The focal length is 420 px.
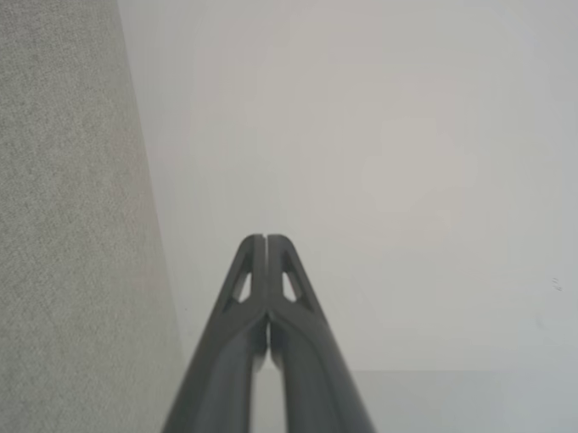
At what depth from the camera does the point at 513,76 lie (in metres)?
0.493

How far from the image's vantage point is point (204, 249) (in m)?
0.736

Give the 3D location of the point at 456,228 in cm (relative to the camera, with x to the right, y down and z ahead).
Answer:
(25.4, 1.6, 64.0)

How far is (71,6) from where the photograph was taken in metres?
0.250

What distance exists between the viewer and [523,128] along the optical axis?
0.530 meters

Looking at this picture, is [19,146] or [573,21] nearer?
[19,146]

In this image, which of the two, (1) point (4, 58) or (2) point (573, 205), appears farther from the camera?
(2) point (573, 205)

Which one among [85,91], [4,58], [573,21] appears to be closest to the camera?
[4,58]

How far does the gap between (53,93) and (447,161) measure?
0.501m

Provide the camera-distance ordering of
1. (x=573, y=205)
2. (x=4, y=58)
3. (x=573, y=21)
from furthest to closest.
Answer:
1. (x=573, y=205)
2. (x=573, y=21)
3. (x=4, y=58)

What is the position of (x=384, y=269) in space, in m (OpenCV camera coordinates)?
(0.159, 0.085, 0.700)

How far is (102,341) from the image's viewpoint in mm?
295

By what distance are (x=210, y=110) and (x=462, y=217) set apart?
403mm

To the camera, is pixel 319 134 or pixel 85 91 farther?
pixel 319 134

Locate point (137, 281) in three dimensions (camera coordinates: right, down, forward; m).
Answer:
(-0.133, 0.057, 0.368)

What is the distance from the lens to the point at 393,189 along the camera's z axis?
615 mm

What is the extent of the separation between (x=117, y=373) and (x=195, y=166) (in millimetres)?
374

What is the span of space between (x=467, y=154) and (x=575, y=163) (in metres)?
0.135

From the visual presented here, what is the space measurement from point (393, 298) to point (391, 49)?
41.6cm

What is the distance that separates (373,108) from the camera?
1.801ft

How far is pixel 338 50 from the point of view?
51.1cm

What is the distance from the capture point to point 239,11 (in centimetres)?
49.3

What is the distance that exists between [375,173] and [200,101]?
27.2 centimetres
